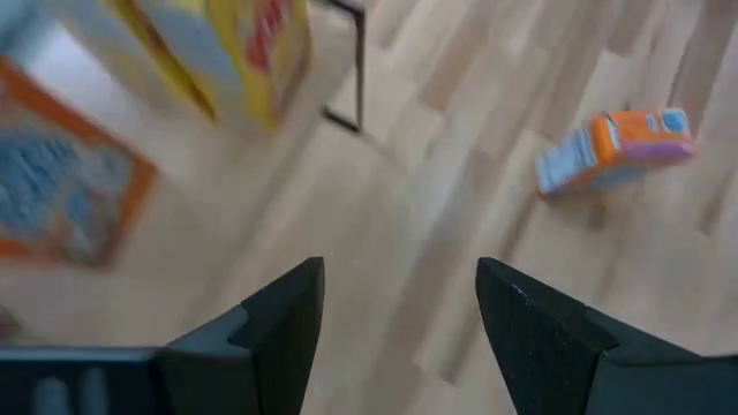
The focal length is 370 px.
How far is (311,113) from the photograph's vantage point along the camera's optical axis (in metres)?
0.255

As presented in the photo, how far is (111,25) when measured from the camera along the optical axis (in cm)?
16.9

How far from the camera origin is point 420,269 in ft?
1.243

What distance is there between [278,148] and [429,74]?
253 millimetres

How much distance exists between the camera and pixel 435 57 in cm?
43.7

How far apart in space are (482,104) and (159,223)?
1.138 ft

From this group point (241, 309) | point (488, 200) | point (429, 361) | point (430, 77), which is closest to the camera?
point (241, 309)

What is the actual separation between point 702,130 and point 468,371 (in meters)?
0.383

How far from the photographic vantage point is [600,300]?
1.232 ft

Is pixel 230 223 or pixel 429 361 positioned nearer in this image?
pixel 230 223

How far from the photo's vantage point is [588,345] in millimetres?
60

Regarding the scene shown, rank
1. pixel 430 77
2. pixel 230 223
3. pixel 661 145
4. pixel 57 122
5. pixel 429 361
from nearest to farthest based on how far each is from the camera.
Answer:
pixel 57 122
pixel 230 223
pixel 661 145
pixel 429 361
pixel 430 77

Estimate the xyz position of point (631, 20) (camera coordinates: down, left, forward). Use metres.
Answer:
(-0.236, -0.321, 0.456)

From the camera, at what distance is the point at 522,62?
438 mm

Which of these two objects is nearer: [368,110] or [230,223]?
[230,223]

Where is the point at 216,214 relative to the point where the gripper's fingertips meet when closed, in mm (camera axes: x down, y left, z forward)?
(-16, 109, 127)

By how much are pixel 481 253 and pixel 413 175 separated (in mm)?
107

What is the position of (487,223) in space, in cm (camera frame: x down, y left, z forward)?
(1.3, -12.1, 39.2)

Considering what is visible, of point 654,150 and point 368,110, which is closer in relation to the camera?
point 654,150

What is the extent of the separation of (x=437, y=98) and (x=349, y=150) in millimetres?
118

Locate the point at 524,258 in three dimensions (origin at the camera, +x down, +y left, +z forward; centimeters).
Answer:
(4.9, -15.7, 38.4)

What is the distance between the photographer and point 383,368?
35.6 centimetres

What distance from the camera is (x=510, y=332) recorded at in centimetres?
8.5

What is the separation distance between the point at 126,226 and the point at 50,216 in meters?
0.053

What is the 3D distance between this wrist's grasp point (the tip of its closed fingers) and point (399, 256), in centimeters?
27.4

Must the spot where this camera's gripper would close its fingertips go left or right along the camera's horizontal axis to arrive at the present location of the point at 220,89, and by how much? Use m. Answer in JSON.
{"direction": "left", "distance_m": 0.092}

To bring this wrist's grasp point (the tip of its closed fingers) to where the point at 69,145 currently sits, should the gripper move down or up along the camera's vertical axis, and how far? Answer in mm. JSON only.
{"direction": "up", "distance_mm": 50}
